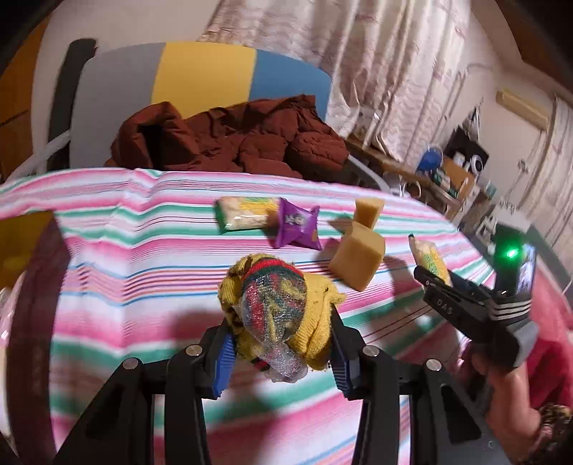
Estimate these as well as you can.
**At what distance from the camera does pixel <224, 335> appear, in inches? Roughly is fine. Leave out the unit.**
3

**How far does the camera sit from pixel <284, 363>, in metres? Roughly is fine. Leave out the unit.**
0.09

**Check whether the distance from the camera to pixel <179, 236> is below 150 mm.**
no

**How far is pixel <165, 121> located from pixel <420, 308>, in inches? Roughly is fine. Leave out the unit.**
22

